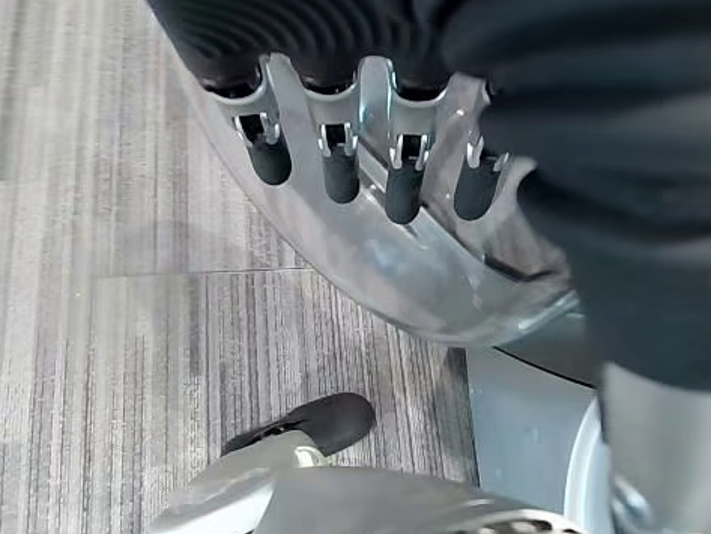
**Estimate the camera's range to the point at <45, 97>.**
60.1 centimetres.

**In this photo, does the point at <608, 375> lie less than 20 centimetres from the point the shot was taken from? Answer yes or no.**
Yes.

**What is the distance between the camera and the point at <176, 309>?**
56.1 centimetres.

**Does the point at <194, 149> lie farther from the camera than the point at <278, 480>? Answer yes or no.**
Yes.

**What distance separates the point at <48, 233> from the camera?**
56.5 centimetres.

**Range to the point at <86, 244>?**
56.6 centimetres.

